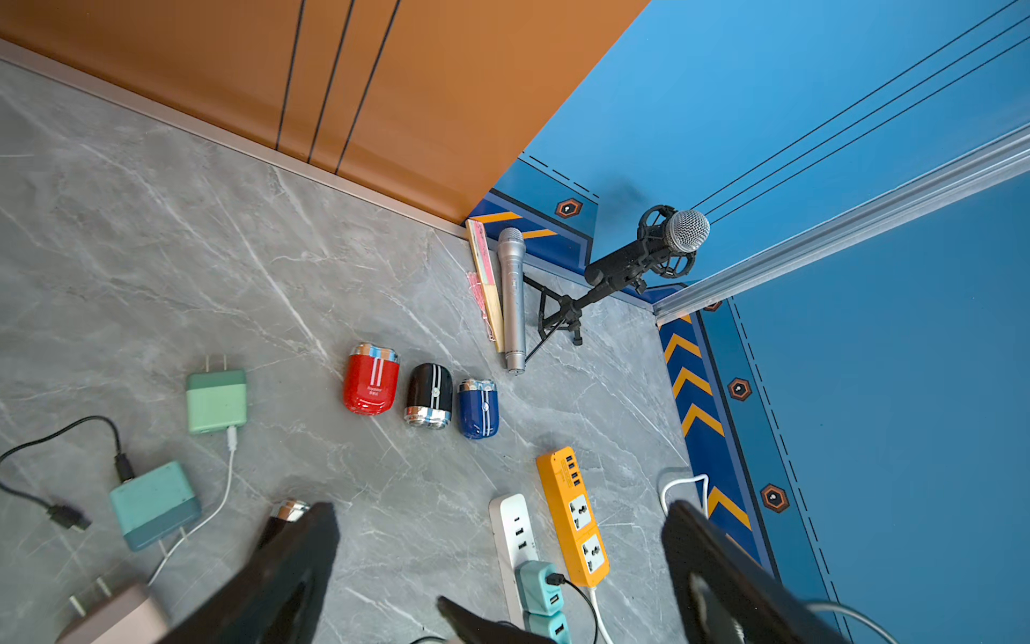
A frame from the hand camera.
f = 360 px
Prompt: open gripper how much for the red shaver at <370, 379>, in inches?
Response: It measures about 2.1 inches.

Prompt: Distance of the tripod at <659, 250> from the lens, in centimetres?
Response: Roughly 48.8 centimetres from the viewpoint.

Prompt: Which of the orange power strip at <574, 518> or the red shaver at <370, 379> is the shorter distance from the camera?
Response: The red shaver, by the look of it.

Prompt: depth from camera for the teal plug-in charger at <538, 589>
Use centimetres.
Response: The camera is 38.0 centimetres from the teal plug-in charger at <538, 589>.

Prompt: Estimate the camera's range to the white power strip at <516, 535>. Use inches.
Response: Estimated at 16.9 inches.

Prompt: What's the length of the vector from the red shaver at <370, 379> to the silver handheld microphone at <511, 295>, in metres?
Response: Roughly 0.252 metres.

